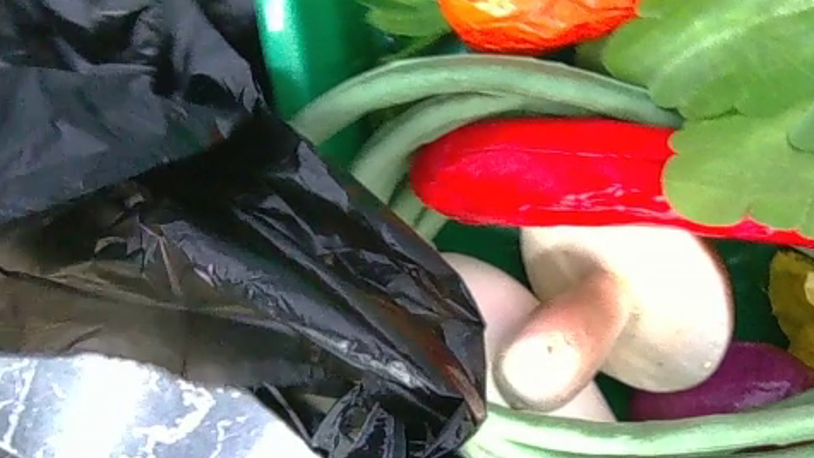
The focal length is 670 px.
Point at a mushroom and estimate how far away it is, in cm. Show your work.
Pixel: (652, 285)
Opposite edges: (544, 305), (732, 312)
Size in the image = √((732 − 544)² + (312 − 305)²) = 188 px
Actual size ≈ 5.5 cm
Distance from the camera = focal length × actual size ÷ size in the image = 670 × 5.5 ÷ 188 = 19.6 cm
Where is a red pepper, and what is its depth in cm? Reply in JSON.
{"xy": [521, 172], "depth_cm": 19.1}
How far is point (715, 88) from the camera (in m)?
0.17
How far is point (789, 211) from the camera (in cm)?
15.3
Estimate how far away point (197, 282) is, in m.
0.14
